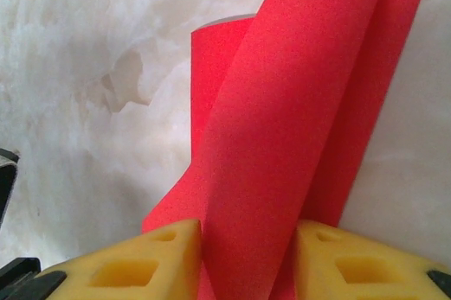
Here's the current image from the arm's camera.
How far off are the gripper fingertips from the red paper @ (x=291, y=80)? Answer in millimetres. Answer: roughly 45mm
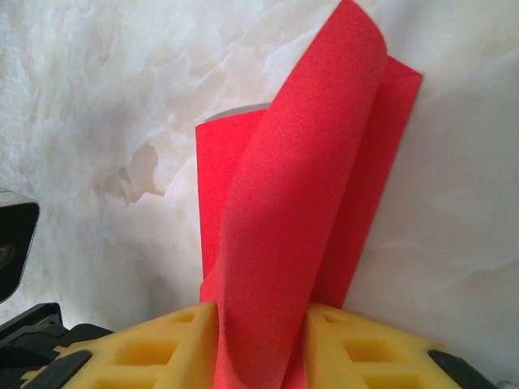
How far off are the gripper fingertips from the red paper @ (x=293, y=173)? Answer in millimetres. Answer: roughly 46mm
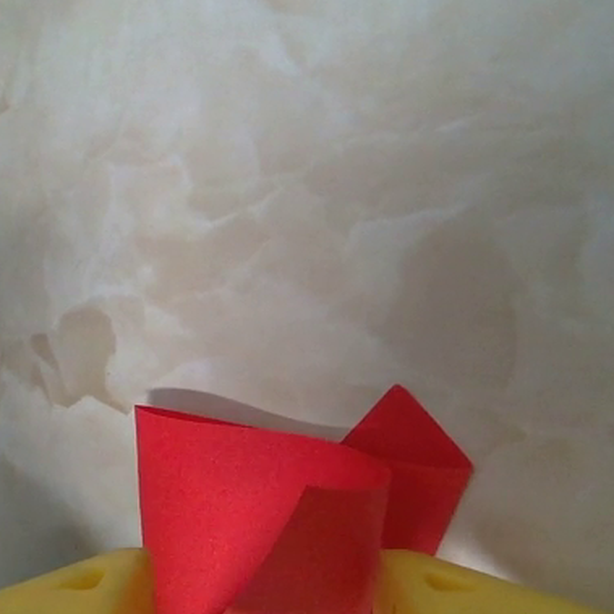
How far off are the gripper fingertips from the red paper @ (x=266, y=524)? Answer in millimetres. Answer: roughly 32mm
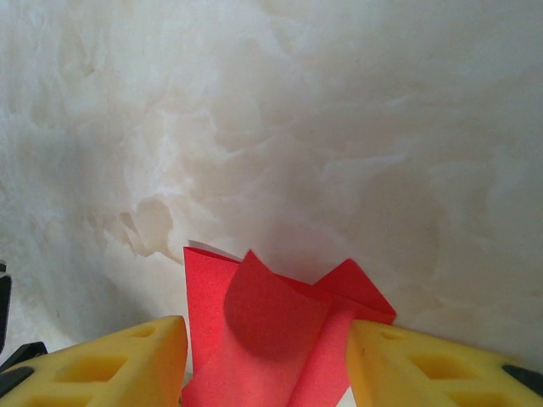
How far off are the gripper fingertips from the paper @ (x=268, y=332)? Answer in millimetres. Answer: roughly 14mm
